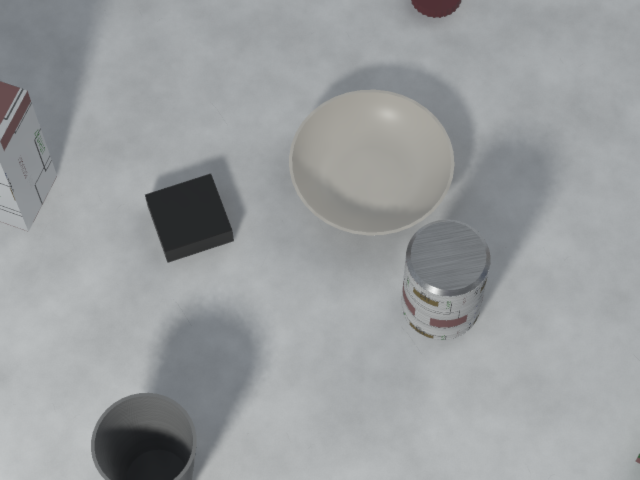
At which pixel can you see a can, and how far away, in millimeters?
(444, 279), 1342 millimeters

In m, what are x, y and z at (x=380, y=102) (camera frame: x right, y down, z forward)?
(0.059, -0.134, 1.516)

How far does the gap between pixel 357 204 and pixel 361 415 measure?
0.212 metres

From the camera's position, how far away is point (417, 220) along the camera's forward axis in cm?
145.0

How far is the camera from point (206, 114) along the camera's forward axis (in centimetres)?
154.1

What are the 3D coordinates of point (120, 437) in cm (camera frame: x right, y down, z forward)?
(-17.2, 17.0, 133.7)

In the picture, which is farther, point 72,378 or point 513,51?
point 513,51

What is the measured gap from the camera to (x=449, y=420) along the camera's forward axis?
4.601 feet

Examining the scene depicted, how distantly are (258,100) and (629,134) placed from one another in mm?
369

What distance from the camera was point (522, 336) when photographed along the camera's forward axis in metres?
1.437

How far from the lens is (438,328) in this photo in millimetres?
1407

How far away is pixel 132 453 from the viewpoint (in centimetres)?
137.4

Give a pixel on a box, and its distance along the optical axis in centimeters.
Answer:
(189, 218), 146.4 centimeters

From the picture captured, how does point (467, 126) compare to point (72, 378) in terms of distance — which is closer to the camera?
point (72, 378)

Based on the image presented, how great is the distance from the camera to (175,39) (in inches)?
62.18

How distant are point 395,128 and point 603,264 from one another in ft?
0.791

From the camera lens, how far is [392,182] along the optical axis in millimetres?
1502

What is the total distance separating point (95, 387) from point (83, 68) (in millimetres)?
343
